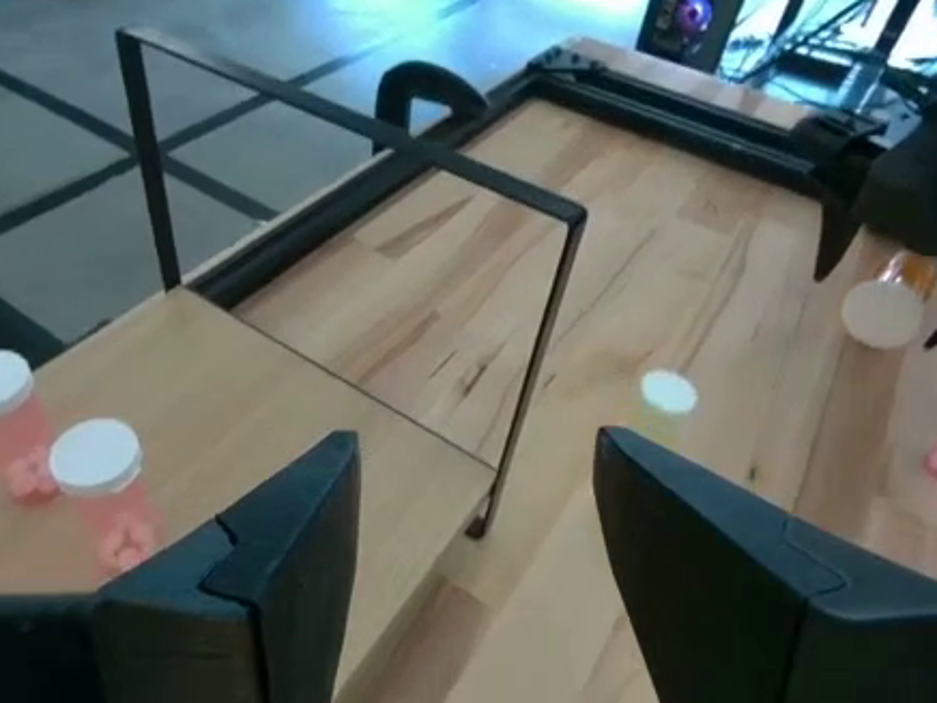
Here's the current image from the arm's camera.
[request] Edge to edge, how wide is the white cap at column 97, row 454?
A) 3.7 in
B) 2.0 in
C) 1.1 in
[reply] C) 1.1 in
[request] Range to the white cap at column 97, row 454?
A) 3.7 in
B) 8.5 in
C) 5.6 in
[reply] B) 8.5 in
